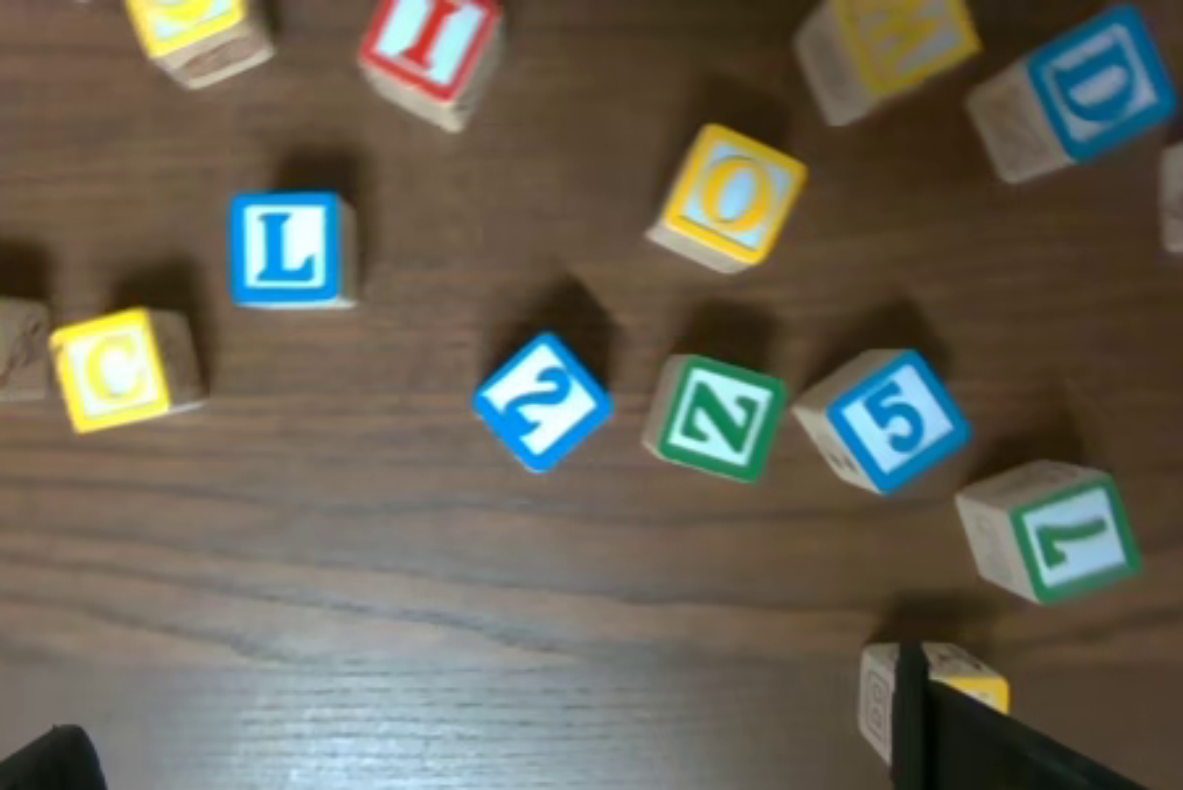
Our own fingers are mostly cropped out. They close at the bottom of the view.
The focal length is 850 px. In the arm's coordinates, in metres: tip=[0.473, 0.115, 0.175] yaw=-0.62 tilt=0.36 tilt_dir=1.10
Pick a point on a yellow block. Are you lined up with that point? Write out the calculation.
Yellow block: at (106, 353)
Where the gripper would land: (507, 536)
Error right in the picture: about -0.115 m
Error up in the picture: about 0.057 m
Picture right, in the arm's axes = (cos(yaw), sin(yaw)) = (cos(-0.62), sin(-0.62)) = (0.814, -0.581)
Picture up, in the arm's axes = (-sin(yaw), cos(yaw)) = (0.581, 0.814)
Move = error right * picture right + error up * picture up = -0.115 * (0.814, -0.581) + 0.057 * (0.581, 0.814) = (-0.060, 0.113) m
Target = tip + move = (0.473, 0.115) + (-0.060, 0.113) = (0.413, 0.228) m
Length of the move = sqrt((-0.060)^2 + 0.113^2) = 0.128 m
Lined up (within 0.02 m)? 0.128 >= 0.02, so no
